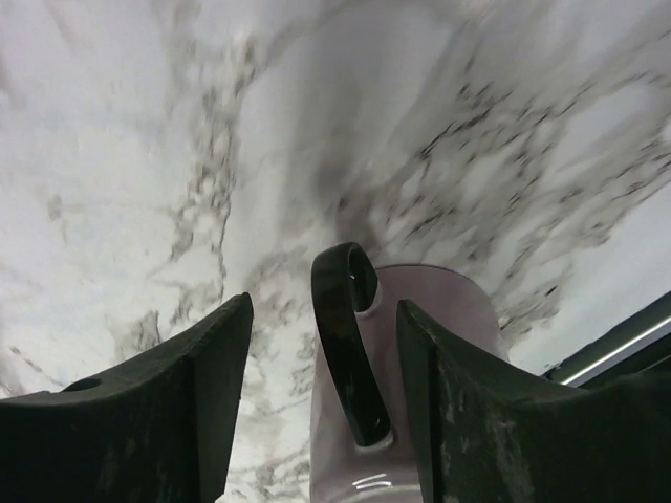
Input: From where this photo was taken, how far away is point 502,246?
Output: 17.2 centimeters
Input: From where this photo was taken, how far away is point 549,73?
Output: 12.6 centimeters
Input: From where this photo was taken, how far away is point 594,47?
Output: 12.1 centimeters
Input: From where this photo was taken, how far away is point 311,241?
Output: 17.4 centimeters
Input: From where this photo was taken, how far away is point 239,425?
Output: 28.6 centimeters
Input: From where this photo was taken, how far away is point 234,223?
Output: 16.9 centimeters
